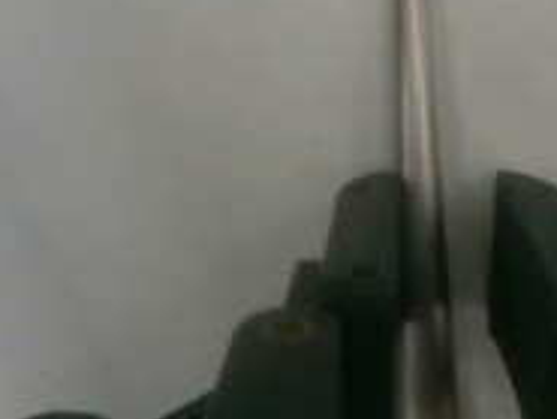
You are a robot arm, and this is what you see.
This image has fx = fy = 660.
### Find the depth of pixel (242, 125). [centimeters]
11.1 cm

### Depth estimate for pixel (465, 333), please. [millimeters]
92 mm

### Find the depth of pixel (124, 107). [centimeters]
11.4 cm

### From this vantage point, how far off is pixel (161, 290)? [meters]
0.118 m

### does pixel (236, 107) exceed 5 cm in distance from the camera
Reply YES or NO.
YES

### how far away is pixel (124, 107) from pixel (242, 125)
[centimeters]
2.0 cm

